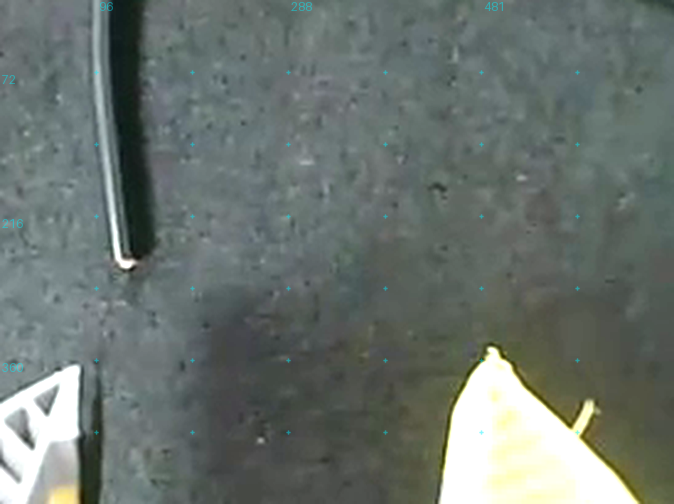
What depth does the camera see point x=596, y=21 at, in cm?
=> 13.2 cm
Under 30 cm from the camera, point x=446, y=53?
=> yes
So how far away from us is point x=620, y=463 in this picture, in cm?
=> 13.2 cm
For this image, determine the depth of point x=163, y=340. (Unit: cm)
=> 13.7 cm
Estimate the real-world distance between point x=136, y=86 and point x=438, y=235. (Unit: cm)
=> 4.1 cm
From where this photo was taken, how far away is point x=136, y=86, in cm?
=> 13.7 cm
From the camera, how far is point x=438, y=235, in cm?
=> 13.4 cm
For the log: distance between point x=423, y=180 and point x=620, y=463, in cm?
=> 3.8 cm
